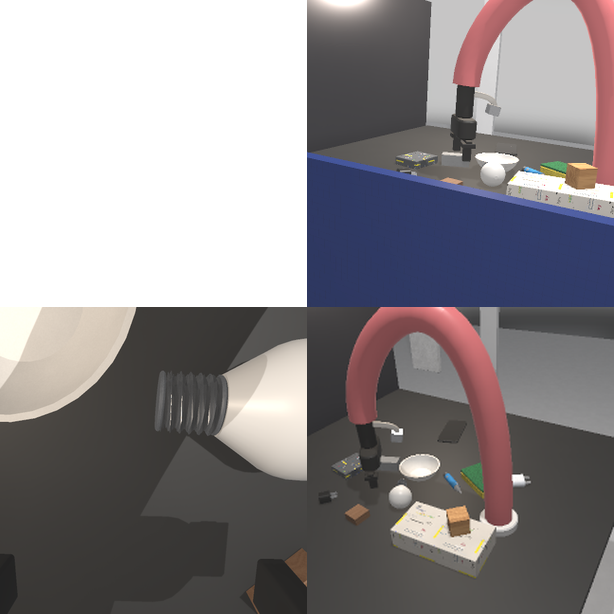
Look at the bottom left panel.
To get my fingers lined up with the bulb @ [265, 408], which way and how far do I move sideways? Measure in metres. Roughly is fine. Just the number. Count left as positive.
-0.05
